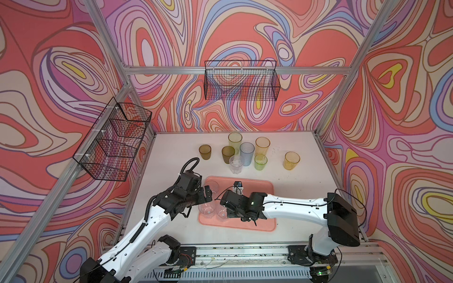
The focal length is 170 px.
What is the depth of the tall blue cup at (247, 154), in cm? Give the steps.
Endpoints: (247, 141), (247, 166)
True size ≈ 15.0 cm
Apparent size = 166 - 141 = 25 px
Depth = focal length · true size / apparent size = 170 · 15.0 / 25 = 102.0 cm
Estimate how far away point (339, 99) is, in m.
1.040
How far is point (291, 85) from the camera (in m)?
1.013
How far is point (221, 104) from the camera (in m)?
1.104
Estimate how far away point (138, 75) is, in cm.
94.7
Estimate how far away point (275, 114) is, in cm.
116.8
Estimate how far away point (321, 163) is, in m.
1.076
